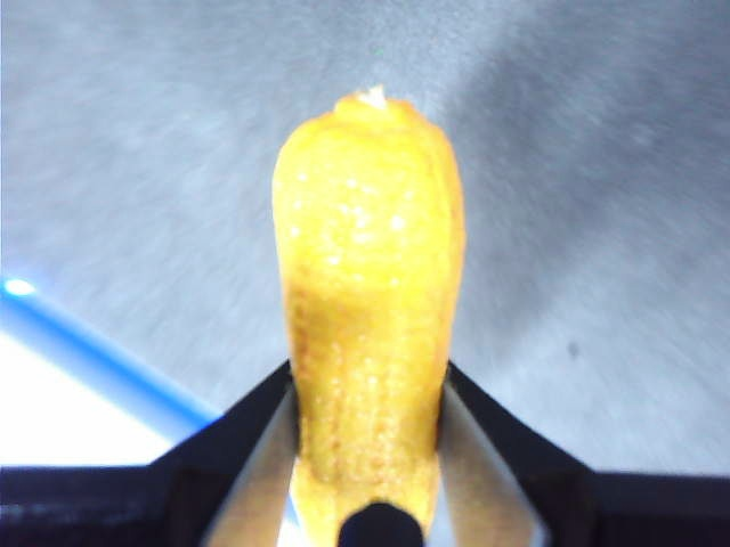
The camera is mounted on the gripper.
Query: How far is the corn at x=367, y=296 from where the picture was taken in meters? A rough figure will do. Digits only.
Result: 0.10
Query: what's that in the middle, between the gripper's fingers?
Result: a yellow ear of corn, possibly a toy
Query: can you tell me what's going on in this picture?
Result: a gripper is holding what looks like a yellow ear of corn above a grey surface, with part of a white thing with a blue edge at the lower left.
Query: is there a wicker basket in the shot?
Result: no, there's no wicker basket in view.
